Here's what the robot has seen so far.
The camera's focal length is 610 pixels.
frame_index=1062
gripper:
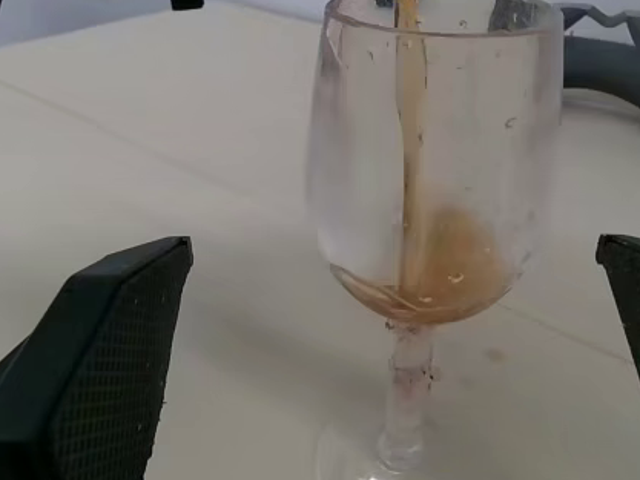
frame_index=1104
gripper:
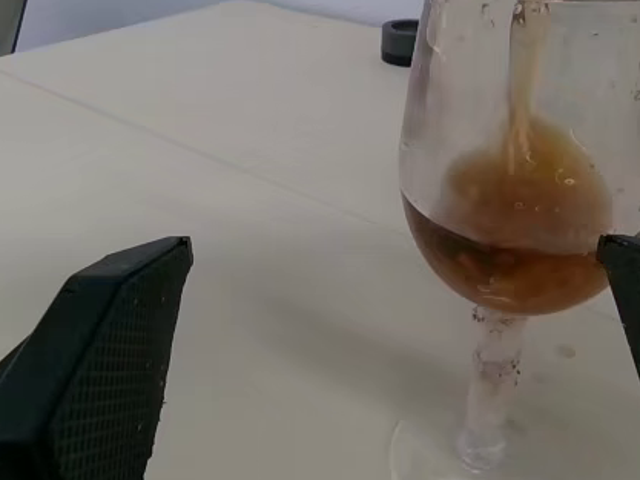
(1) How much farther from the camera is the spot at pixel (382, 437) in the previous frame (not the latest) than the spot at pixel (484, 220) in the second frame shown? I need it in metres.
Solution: 0.106
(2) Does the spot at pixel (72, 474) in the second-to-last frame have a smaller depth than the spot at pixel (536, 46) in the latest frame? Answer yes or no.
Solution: Yes.
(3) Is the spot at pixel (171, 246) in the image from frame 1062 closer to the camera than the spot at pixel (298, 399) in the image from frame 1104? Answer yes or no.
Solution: Yes.
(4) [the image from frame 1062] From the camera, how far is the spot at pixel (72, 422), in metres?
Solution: 0.062
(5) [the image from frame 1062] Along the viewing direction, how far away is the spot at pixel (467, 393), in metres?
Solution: 0.274
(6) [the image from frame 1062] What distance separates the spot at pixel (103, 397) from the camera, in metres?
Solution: 0.068
